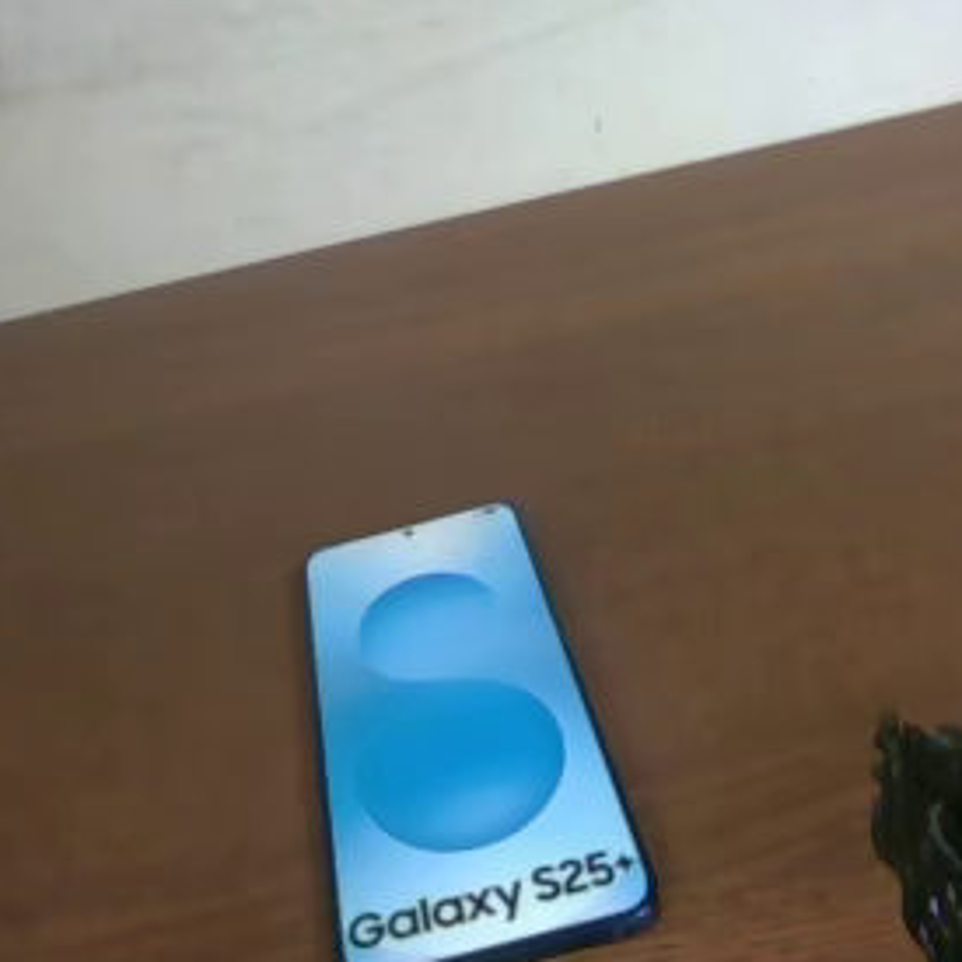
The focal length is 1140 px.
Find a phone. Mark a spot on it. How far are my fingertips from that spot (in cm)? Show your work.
Where the fingertips would meet: at (378, 775), depth: about 9.5 cm
Phone: at (494, 872), depth: about 27.2 cm
Ahead = object depth - fingertip depth = 27.2 - 9.5 = 17.7 cm
Right of the fingertips: about 2.6 cm
Down from the fingertips: about 8.6 cm
Total distance = sqrt(ahead^2 + right^2 + down^2) = sqrt(17.7^2 + 2.6^2 + 8.6^2) = 19.8 cm
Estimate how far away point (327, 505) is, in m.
0.42
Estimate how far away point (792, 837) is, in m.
0.27
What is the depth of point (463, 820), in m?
0.29
